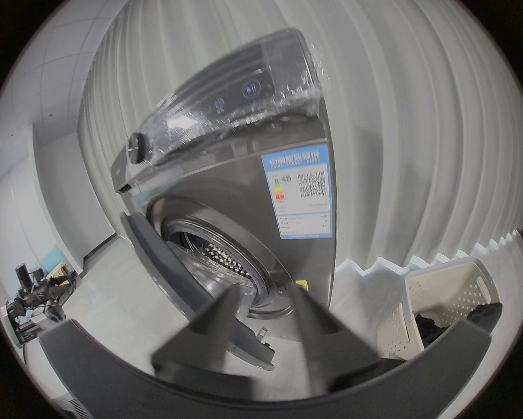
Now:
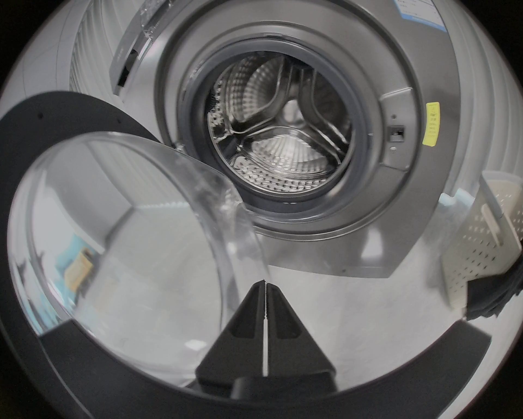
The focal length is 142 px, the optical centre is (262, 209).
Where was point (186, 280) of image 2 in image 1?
[161, 324]
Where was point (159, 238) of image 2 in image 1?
[139, 277]
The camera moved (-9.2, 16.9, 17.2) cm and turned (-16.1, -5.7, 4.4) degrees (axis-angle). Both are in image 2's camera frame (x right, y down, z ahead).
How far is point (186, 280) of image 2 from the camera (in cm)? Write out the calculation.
Match in image 1: (161, 324)
Lens distortion: too large to triangulate
Depth by eye ≈ 69.7 cm
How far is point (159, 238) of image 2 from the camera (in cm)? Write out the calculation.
Match in image 1: (139, 277)
Lens distortion: too large to triangulate
Depth by eye ≈ 118.2 cm
